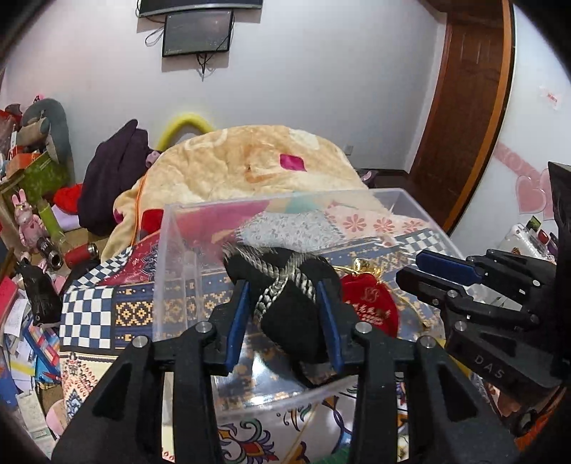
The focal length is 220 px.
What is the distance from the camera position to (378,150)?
188.6 cm

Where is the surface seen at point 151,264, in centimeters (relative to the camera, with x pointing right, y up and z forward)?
(-18.7, -4.7, 26.1)

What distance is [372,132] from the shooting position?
172.4cm

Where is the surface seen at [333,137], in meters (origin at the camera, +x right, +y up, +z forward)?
(0.387, 0.756, 1.649)

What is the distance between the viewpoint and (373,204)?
9.56 inches

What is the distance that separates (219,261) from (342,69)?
166.2cm

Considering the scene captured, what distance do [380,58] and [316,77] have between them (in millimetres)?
633

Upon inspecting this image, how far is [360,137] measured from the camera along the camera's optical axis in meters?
1.73

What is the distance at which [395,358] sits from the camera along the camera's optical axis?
6.0 centimetres

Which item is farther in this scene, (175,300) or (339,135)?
(339,135)

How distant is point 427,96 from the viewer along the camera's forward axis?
5.120 feet

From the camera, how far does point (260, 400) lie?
13.0 cm

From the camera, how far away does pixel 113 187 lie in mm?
510

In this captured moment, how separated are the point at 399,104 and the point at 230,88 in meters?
1.48

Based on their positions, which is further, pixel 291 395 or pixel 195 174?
pixel 195 174

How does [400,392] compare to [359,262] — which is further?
[359,262]

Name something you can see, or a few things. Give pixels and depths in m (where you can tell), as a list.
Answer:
- black pouch (293, 307): 0.104 m
- clear bin (171, 250)

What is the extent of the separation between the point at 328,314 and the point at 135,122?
98.0 centimetres
